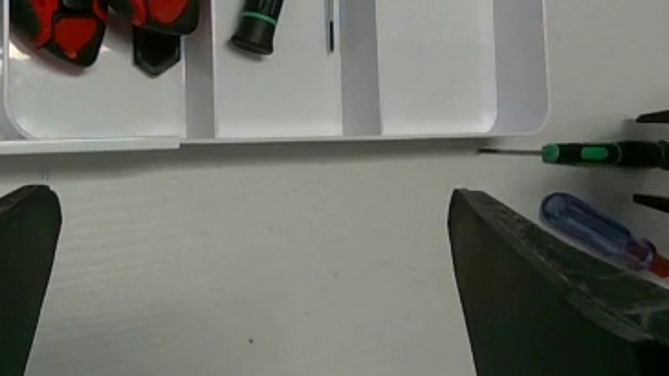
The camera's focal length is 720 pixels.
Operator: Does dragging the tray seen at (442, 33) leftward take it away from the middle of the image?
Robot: no
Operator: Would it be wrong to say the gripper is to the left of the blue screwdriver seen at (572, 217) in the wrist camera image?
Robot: no
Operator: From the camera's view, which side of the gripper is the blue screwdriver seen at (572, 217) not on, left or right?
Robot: left
